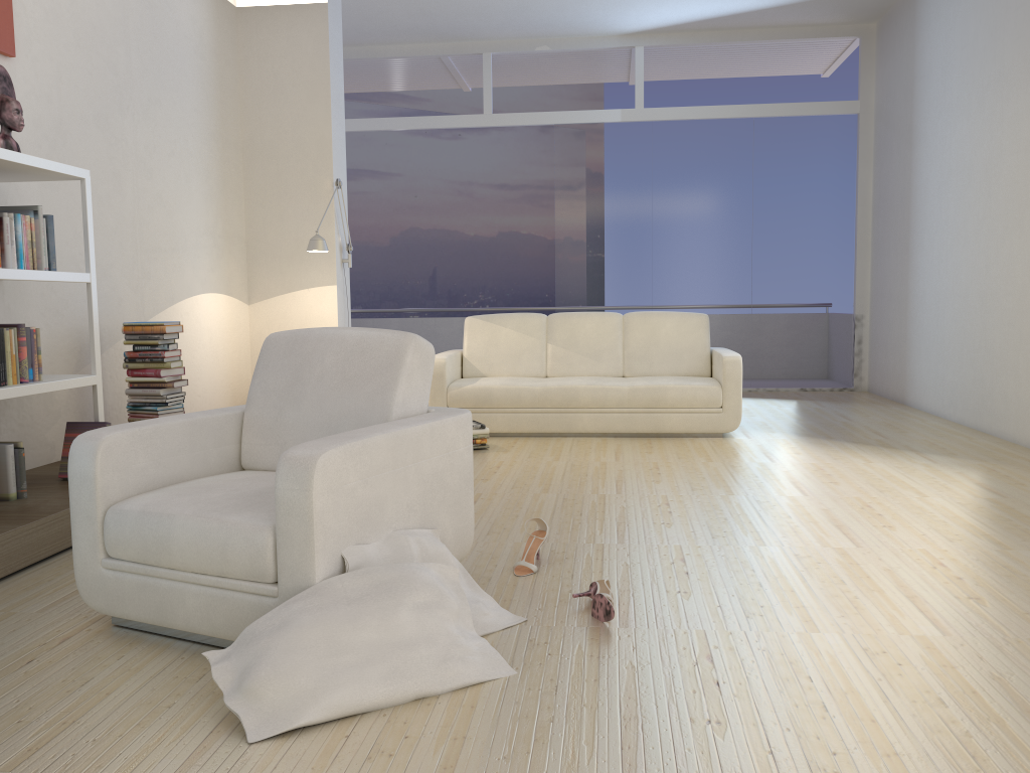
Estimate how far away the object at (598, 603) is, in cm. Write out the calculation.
Edge pixels: (571, 596), (610, 596)
Actual size ≈ 11.9 cm
Size in pixels = 610 - 571 = 39 px
Focal length ≈ 890 px
Distance from the camera = focal length × actual size / size in pixels = 890 × 11.9 / 39 = 271.6 cm
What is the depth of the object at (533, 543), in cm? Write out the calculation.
Edge pixels: (540, 518), (523, 576)
Actual size ≈ 21.3 cm
Size in pixels = √((540 - 523)² + (576 - 518)²) = 60 px
Distance from the camera = focal length × actual size / size in pixels = 890 × 21.3 / 60 = 315.9 cm
